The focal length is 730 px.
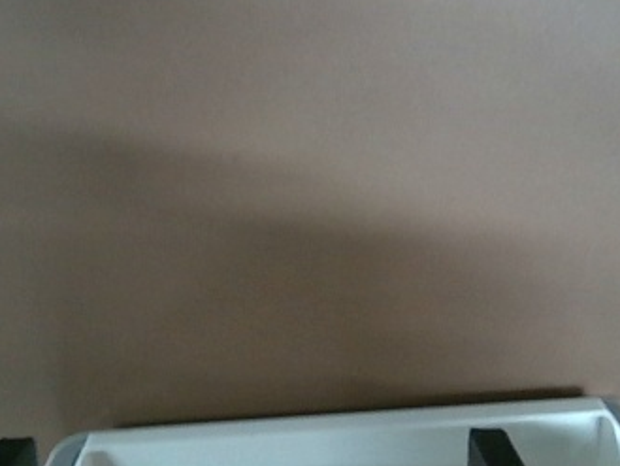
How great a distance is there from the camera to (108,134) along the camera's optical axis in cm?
30.7

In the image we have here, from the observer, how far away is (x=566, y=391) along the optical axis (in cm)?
36.4

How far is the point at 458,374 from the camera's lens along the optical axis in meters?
0.359

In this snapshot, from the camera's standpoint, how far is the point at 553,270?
33.8 cm

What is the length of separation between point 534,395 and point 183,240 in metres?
0.186

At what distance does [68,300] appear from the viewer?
1.111 feet

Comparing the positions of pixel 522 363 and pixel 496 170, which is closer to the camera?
pixel 496 170

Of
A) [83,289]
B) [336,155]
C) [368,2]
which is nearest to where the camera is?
[368,2]

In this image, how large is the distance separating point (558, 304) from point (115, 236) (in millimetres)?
206

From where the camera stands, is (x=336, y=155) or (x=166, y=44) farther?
(x=336, y=155)

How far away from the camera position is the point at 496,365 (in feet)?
1.172

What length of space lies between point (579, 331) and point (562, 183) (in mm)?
76

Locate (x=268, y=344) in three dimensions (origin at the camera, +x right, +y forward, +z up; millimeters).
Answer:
(-20, 350, -52)

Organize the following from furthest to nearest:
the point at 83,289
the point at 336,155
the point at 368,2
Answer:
1. the point at 83,289
2. the point at 336,155
3. the point at 368,2

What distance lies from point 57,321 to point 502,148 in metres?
0.217

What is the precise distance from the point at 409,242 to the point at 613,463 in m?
0.133

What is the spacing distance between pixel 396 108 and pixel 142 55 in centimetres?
10.8

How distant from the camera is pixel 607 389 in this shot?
0.364 metres

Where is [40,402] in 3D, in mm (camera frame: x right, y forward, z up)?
(-131, 361, -82)

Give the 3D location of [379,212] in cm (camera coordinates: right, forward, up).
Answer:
(3.1, 32.5, 1.0)

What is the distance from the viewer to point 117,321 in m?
0.344

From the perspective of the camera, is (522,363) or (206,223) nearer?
(206,223)

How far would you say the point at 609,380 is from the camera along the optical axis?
36.2 cm
